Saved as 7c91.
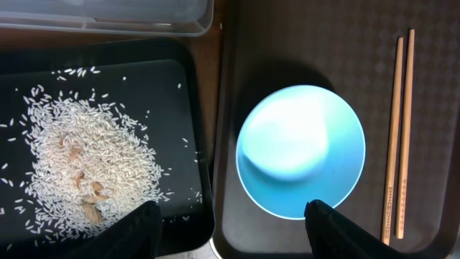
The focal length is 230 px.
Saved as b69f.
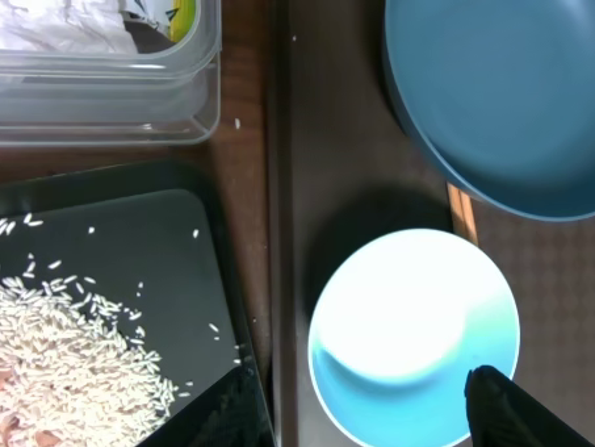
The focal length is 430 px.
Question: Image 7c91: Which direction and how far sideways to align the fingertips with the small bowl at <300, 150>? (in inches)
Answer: right by 3.0

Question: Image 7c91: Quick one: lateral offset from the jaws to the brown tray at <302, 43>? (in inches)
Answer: right by 3.0

